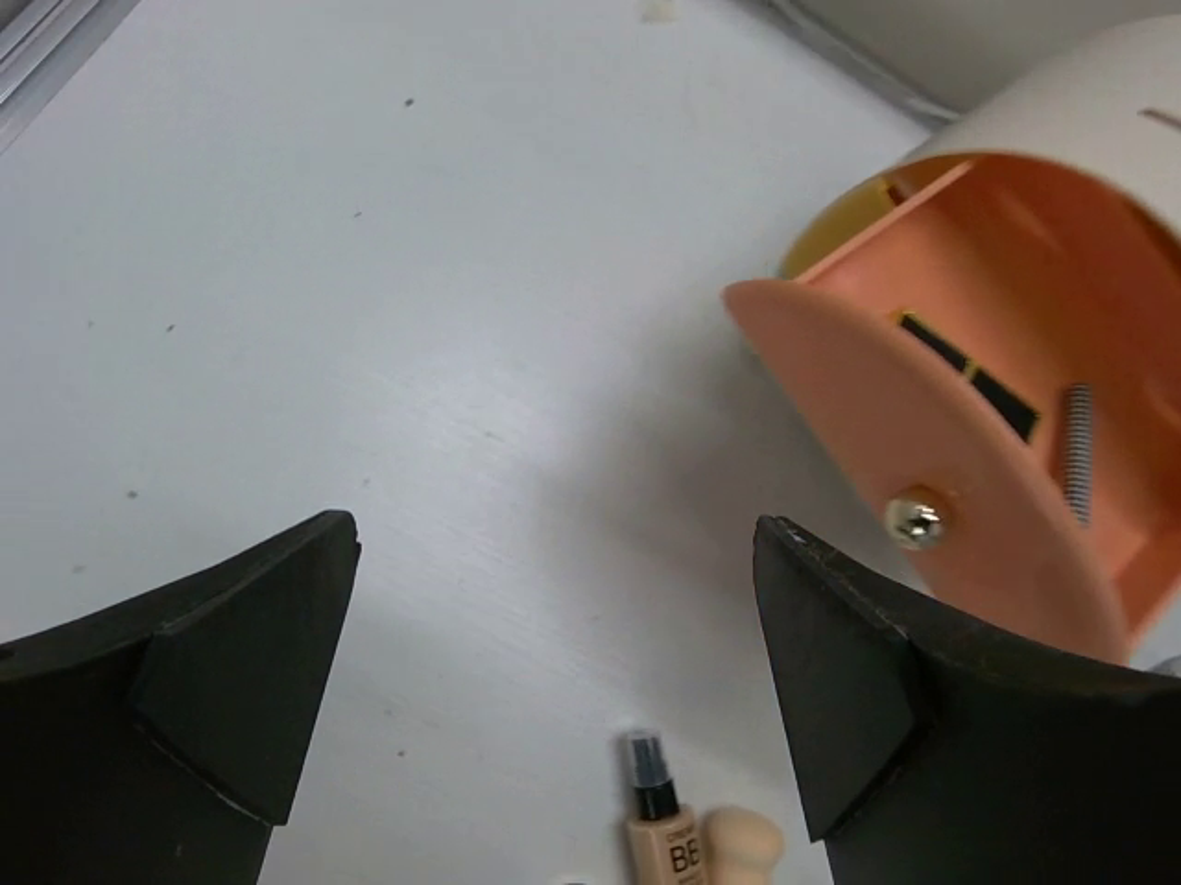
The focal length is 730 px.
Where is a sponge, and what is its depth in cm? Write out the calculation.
Position in the image: (748, 849)
Edges: (705, 845), (785, 845)
Size in the image = 785 - 705 = 80 px
Real size: about 4.4 cm
Distance = focal length * real size / size in the image = 730 * 4.4 / 80 = 40.2 cm
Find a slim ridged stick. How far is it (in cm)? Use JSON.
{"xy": [1076, 452], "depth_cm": 30.4}
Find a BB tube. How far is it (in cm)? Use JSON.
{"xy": [656, 839], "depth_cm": 37.1}
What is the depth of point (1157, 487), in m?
0.318
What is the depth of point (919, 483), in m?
0.259
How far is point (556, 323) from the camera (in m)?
0.456
